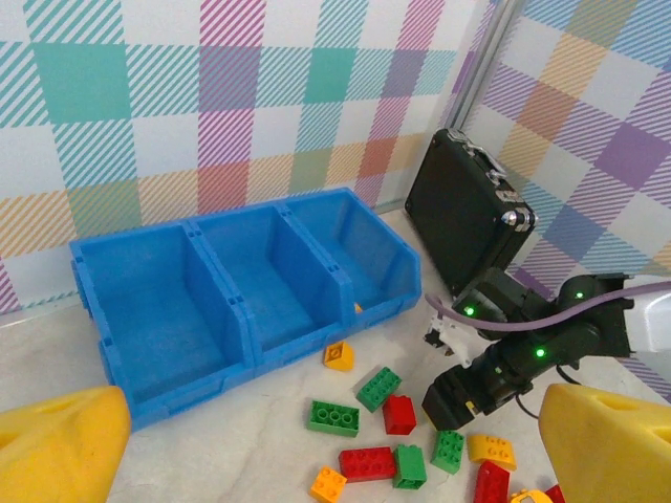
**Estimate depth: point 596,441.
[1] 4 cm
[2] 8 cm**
2

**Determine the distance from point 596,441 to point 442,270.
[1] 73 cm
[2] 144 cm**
1

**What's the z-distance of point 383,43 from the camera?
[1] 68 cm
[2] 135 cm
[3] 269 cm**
1

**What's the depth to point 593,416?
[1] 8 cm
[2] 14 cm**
1

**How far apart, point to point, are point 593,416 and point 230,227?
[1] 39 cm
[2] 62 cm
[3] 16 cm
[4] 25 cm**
2

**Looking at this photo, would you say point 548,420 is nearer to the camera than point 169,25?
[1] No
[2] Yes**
2

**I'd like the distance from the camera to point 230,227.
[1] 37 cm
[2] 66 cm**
2

